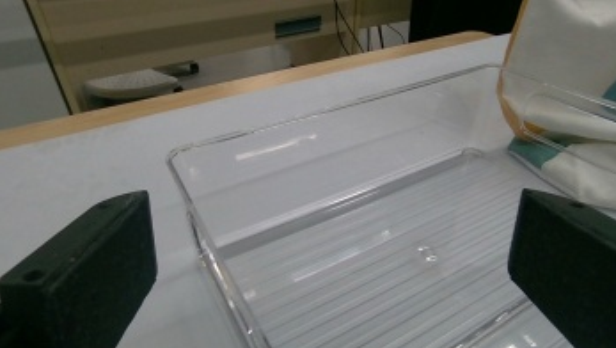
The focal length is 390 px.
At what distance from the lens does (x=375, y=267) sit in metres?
0.24

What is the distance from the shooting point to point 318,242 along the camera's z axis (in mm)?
252

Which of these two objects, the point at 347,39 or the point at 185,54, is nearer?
the point at 185,54

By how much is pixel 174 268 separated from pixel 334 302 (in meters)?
0.10

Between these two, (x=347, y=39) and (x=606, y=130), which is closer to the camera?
(x=606, y=130)

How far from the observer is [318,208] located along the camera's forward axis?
0.28 m

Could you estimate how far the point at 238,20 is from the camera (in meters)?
1.46

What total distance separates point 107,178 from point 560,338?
0.33 metres

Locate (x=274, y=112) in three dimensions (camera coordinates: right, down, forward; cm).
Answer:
(-3.6, -6.5, 41.0)

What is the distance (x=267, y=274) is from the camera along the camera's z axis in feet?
0.76

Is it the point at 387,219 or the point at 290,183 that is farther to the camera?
the point at 290,183

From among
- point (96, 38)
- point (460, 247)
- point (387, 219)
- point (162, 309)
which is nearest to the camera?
point (162, 309)

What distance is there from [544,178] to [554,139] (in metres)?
0.03

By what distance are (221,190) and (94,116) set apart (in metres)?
0.25

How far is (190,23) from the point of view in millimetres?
1392

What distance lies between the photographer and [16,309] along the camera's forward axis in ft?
0.18

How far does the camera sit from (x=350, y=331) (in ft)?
0.66

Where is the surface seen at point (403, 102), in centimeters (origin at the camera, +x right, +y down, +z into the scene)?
(7.8, -5.9, 32.0)

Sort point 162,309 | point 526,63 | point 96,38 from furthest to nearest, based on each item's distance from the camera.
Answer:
point 96,38 → point 526,63 → point 162,309

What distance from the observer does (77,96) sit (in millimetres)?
1306

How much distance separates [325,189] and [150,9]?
1.28 meters

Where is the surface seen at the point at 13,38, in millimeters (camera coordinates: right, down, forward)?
(-875, -403, 1102)

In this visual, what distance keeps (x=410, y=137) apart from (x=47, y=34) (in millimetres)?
1305
